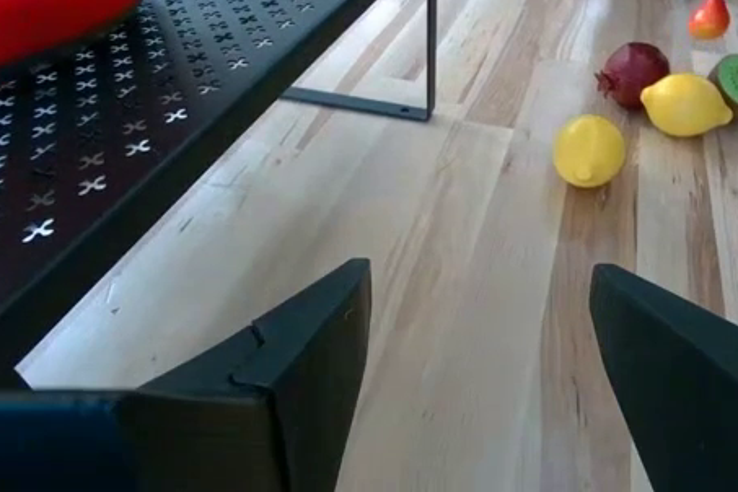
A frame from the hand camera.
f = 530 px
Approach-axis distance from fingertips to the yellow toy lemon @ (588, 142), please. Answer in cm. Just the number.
21.5
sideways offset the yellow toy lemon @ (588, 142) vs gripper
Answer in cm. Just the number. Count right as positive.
8.0
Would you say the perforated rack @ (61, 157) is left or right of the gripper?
left
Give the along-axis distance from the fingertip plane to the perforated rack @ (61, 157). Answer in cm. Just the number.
3.6
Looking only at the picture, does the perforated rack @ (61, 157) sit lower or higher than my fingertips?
higher
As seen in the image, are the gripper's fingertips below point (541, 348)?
no
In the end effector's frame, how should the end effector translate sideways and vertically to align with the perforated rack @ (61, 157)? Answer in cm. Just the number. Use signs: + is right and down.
(-10.9, -2.0)
